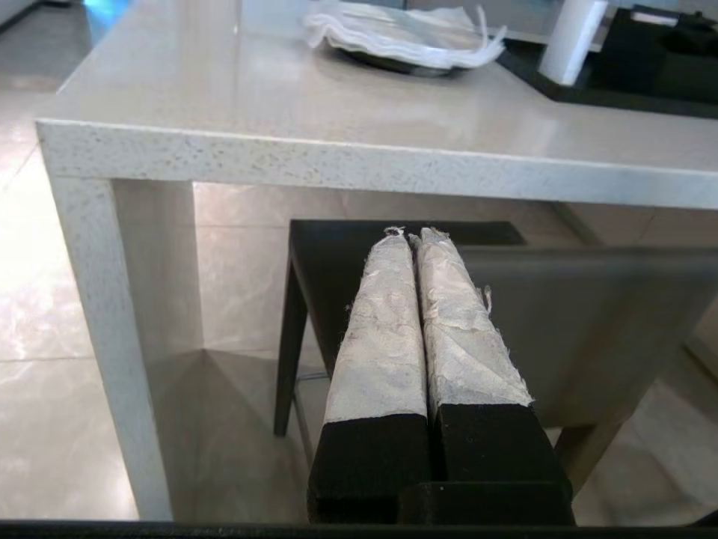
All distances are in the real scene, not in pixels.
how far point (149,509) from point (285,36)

616 mm

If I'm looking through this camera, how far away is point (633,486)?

1159 mm

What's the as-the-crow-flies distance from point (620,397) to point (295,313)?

541 mm

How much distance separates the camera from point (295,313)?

892 mm

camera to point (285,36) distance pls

589 mm

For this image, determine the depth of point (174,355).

682 mm

